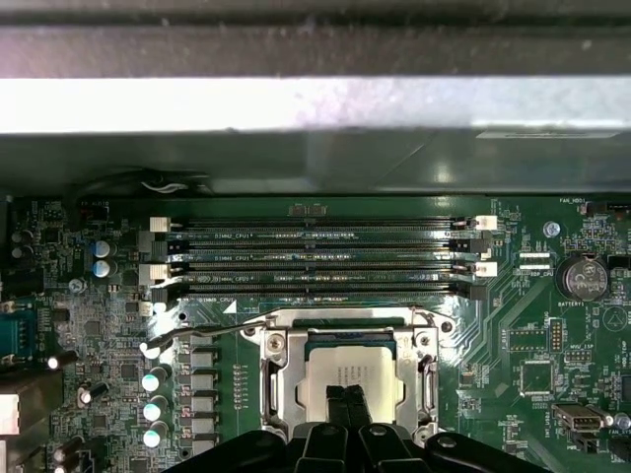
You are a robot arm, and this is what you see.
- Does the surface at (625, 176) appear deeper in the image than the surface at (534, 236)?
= no
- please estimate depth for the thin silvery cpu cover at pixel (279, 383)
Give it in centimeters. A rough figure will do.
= 18
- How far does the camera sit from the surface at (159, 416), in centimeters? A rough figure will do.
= 18
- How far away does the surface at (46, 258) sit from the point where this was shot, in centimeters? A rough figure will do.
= 18
